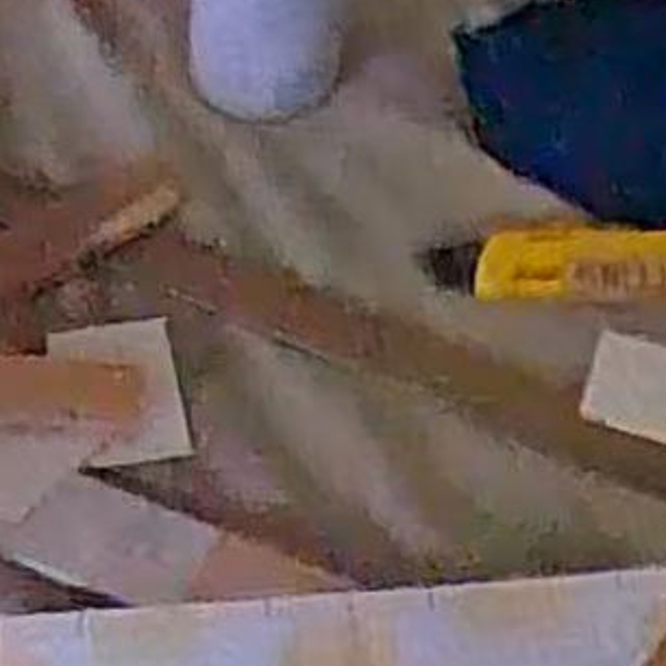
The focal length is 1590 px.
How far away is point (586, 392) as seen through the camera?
0.59 metres

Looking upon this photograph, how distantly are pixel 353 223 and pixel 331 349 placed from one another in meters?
0.07

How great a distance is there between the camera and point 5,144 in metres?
0.66

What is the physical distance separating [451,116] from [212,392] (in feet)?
0.59

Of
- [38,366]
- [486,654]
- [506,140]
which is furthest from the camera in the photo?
[506,140]

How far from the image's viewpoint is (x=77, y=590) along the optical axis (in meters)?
0.53

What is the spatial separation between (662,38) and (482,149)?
10.6 centimetres

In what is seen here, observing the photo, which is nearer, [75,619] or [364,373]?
[75,619]

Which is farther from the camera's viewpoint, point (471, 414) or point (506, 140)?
point (506, 140)

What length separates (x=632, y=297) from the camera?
608 millimetres

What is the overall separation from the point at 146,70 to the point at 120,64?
1.3 centimetres

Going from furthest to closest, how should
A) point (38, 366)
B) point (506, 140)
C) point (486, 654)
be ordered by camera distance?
point (506, 140) > point (38, 366) > point (486, 654)

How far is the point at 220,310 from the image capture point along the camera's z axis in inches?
23.70

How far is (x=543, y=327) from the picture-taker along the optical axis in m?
0.61

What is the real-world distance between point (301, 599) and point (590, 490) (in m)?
0.11

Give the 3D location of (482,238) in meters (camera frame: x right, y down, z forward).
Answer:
(0.059, -0.038, 0.636)

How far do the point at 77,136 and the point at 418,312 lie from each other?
6.55 inches

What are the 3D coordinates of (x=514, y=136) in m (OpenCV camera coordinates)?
(0.077, -0.084, 0.678)

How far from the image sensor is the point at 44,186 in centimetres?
64.2

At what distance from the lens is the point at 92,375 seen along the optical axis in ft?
1.87

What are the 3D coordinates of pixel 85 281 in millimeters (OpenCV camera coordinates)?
(-94, -19, 603)

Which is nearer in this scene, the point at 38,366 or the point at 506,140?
the point at 38,366

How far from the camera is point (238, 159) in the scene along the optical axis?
65.7 centimetres
